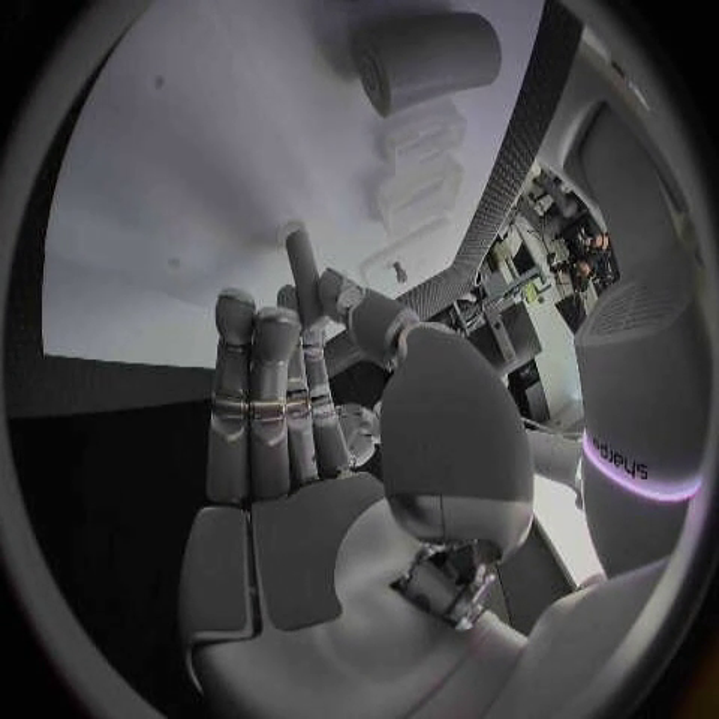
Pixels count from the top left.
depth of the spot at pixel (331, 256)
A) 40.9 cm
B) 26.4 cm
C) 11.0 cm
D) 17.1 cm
D
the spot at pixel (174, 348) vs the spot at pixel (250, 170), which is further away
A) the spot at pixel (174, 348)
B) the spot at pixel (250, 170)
A
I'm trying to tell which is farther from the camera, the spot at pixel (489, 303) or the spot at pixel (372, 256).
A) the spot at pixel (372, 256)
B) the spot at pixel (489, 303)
B
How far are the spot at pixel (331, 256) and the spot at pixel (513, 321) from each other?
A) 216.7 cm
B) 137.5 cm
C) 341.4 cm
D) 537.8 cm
B
